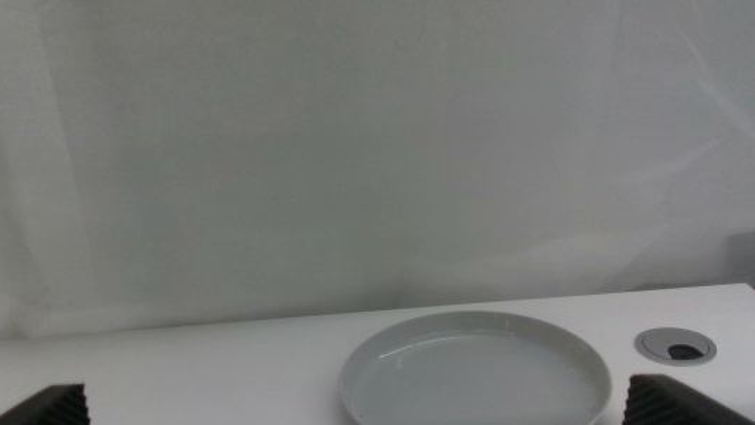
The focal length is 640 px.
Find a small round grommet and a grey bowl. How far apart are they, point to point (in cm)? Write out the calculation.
Small round grommet: at (676, 344), depth ≈ 49.7 cm
Grey bowl: at (476, 386), depth ≈ 46.8 cm
Difference across the image ≈ 16.2 cm
Depth difference = 49.7 − 46.8 = 2.9 cm
Distance = √(difference across the image² + depth difference²) = √(16.2² + 2.9²) = 16.5 cm
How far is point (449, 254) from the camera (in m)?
0.610
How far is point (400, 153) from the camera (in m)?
0.571
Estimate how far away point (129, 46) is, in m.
0.533
